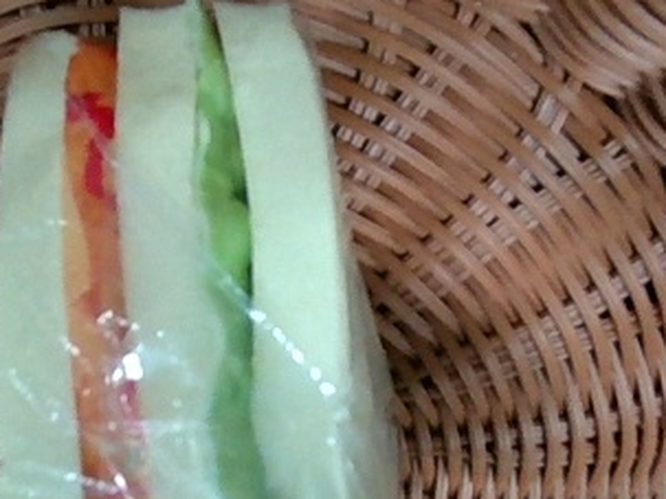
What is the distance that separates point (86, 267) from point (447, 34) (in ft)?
0.235

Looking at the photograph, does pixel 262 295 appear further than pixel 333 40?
No

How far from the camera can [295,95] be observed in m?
0.123

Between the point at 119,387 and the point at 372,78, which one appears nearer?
the point at 119,387

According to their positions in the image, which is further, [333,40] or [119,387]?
[333,40]

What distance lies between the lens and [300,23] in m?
0.131

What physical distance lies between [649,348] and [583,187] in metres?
0.037

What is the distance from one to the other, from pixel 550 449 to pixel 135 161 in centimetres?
10.7

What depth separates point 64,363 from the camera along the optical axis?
0.112 m

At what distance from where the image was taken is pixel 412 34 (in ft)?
0.482

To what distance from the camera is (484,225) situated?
6.17 inches

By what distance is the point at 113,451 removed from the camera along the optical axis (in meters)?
0.107

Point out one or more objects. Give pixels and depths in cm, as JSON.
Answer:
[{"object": "plastic-wrapped sandwich", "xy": [170, 401], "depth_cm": 10.8}]

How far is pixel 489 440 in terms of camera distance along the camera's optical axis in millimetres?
178

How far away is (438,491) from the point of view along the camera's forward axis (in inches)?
7.29

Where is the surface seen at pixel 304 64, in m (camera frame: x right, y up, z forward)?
(-0.004, 0.027, 0.125)

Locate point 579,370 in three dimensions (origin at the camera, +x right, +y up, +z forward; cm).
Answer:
(4.8, -2.4, 16.7)
